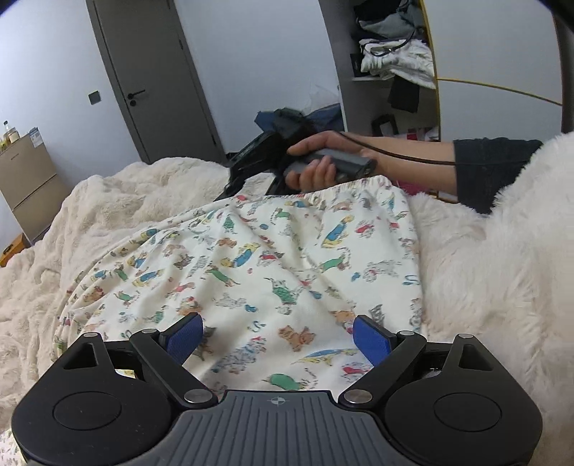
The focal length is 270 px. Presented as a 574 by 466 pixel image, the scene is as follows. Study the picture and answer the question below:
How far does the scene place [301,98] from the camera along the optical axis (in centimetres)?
161.6

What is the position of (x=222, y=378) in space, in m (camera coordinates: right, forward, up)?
(-0.028, 0.130, -0.064)

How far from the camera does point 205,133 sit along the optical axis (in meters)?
2.19

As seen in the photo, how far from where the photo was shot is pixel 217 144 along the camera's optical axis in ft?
7.62

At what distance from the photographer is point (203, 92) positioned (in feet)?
6.65

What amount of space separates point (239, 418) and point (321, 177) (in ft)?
1.04

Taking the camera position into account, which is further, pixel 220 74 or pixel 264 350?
pixel 220 74

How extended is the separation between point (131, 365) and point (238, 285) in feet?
0.35

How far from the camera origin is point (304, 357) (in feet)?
0.43

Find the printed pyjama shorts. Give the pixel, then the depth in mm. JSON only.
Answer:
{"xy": [272, 272], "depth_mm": 180}

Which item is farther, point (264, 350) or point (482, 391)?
point (264, 350)

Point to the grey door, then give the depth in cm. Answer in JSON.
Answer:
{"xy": [150, 79], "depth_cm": 164.0}

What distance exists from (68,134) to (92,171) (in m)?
0.36

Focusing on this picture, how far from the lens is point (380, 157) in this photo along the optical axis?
0.33 m

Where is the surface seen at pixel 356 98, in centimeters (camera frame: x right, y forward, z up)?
(37.1, 105.9, 73.7)

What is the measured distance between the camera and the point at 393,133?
1280 millimetres

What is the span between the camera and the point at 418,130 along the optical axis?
1164mm

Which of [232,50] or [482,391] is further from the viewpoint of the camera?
[232,50]

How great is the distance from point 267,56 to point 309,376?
2.01 m
